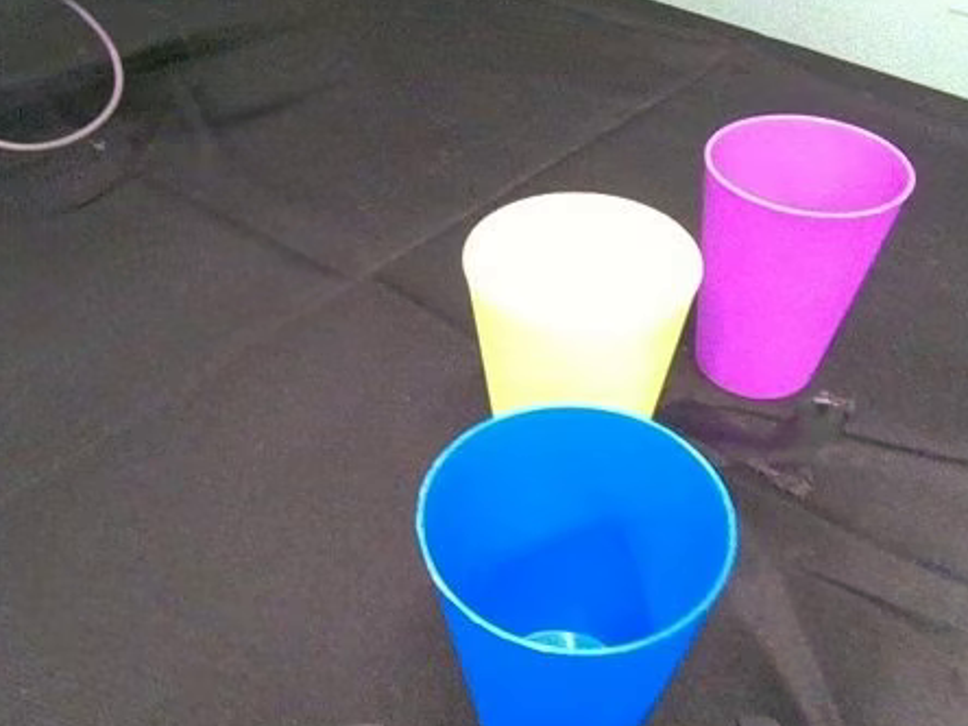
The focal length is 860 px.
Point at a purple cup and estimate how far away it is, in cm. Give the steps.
Pixel: (805, 190)
Edge pixels: (702, 369), (834, 121)
Span in pixels = √((834 - 702)² + (369 - 121)²) = 281 px
Actual span ≈ 9.3 cm
Distance = focal length · actual span / span in pixels = 860 · 9.3 / 281 = 28.5 cm
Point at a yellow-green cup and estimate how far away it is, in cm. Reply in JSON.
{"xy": [581, 277], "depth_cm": 25.3}
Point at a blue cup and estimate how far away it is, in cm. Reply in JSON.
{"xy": [576, 528], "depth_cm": 21.8}
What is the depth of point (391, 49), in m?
0.52
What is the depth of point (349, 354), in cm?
33.1
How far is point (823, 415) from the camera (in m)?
0.31
